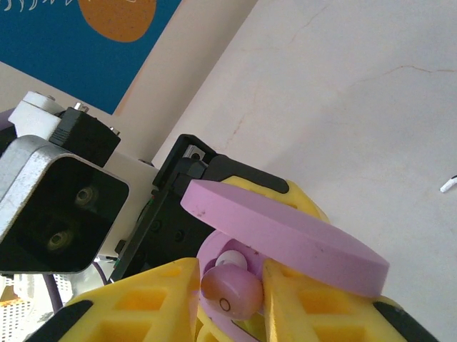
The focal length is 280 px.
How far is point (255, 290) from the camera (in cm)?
8.4
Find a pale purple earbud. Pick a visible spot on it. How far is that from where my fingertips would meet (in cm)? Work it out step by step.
Where the fingertips would meet: pixel (231, 271), depth ≈ 9.4 cm
Pale purple earbud: pixel (232, 290), depth ≈ 8.3 cm
Ahead = object depth - fingertip depth = 8.3 - 9.4 = -1.1 cm
Right of the fingertips ≈ 0.0 cm
Down from the fingertips ≈ 0.2 cm
Total distance = sqrt(ahead^2 + right^2 + down^2) = sqrt((-1.1)^2 + 0.0^2 + 0.2^2) = 1.1 cm
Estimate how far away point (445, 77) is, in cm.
34.8
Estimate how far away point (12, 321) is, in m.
0.776
